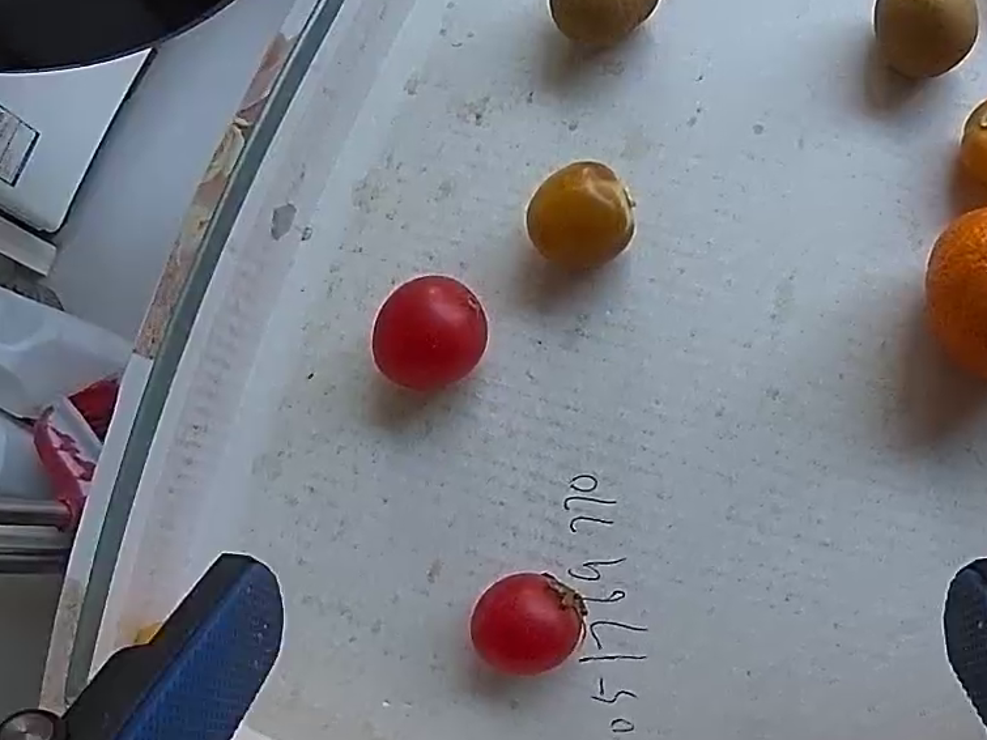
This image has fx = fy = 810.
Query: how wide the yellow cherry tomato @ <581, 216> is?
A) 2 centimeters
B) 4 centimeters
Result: A) 2 centimeters
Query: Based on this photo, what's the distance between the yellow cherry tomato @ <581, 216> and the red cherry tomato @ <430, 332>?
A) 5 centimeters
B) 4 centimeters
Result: B) 4 centimeters
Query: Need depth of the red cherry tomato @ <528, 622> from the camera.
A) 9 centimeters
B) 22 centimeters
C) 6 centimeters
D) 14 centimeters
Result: D) 14 centimeters
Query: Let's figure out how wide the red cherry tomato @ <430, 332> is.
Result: 2 centimeters
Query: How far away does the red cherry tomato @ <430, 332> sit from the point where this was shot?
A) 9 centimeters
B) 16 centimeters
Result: B) 16 centimeters
